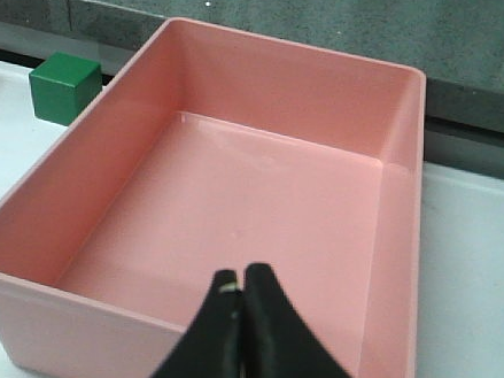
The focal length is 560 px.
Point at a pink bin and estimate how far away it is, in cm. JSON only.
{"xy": [237, 148], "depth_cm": 54.6}
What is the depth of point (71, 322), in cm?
29.8
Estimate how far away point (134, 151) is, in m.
0.496
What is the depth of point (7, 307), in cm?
30.6
